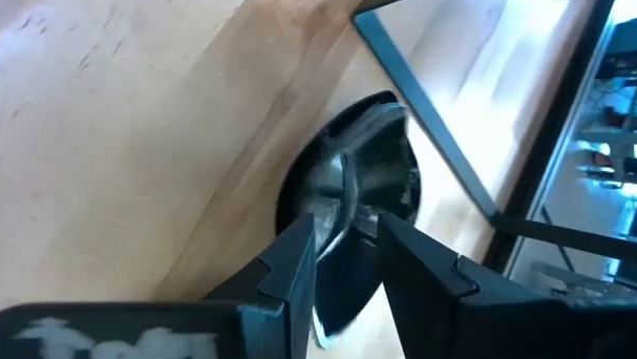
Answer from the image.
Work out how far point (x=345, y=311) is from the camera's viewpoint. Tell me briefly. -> Approximately 0.156 metres.
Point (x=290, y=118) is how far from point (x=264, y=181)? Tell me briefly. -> About 0.031 metres, straight-line.
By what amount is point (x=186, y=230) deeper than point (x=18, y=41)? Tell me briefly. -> Something like 0.038 metres.
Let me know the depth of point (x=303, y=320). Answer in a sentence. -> The camera is 0.082 metres from point (x=303, y=320).
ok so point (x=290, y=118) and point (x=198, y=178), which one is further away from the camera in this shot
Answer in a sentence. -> Point (x=290, y=118) is the farther one.
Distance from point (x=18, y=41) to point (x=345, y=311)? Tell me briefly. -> Approximately 0.152 metres.
